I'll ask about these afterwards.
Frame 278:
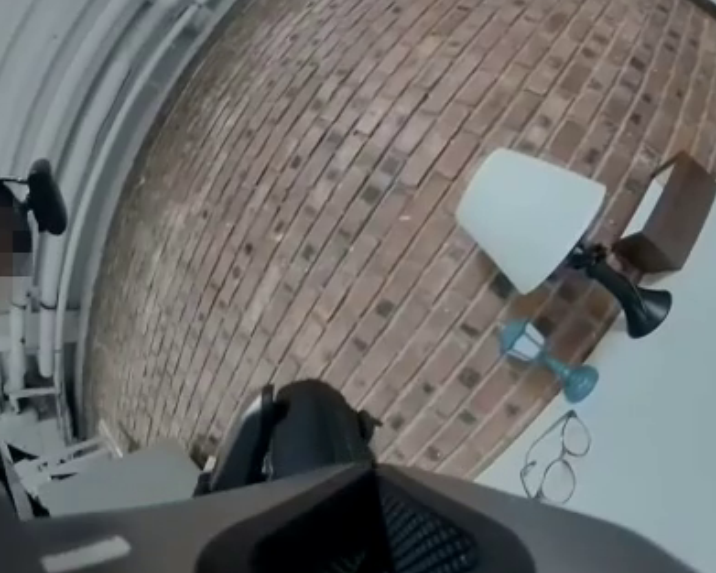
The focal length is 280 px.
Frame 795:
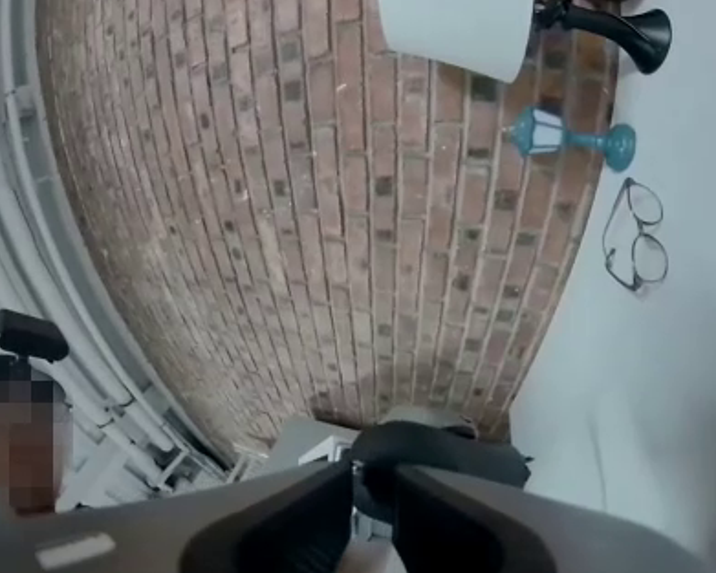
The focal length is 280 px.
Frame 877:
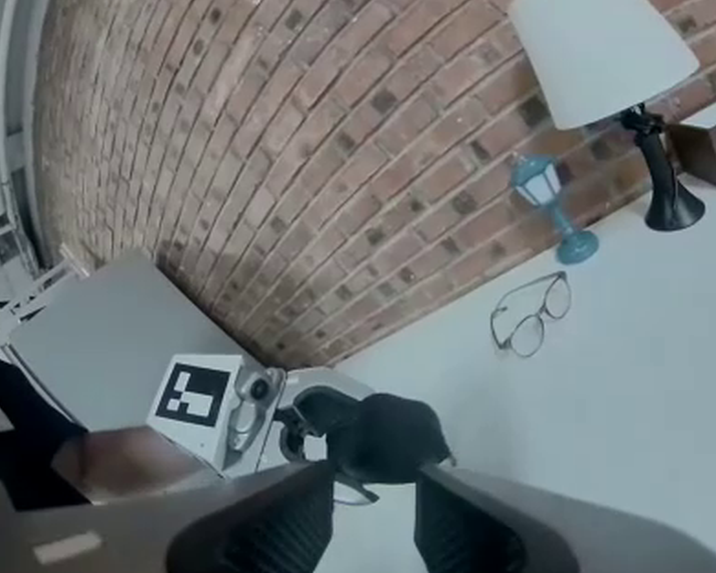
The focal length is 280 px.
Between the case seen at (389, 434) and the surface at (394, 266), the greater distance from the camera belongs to the surface at (394, 266).
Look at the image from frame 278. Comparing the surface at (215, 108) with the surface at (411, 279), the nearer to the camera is the surface at (411, 279).
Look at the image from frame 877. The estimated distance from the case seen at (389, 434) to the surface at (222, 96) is 71.9 cm.
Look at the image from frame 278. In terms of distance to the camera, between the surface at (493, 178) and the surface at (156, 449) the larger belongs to the surface at (156, 449).
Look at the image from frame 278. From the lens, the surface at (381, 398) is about 59.4 cm away.
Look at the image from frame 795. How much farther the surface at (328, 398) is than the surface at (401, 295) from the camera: 31.4 cm.
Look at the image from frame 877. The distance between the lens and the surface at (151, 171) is 71.4 cm.
